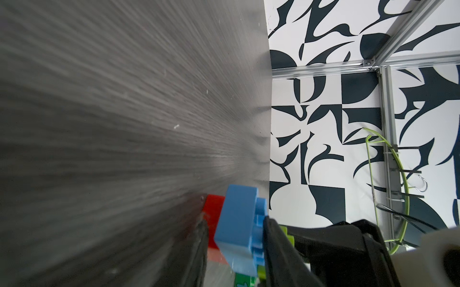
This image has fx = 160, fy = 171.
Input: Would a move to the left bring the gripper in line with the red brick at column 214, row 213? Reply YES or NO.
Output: YES.
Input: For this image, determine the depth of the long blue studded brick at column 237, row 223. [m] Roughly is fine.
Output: ~0.08 metres.
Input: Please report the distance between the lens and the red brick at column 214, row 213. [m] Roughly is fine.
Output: ~0.11 metres.
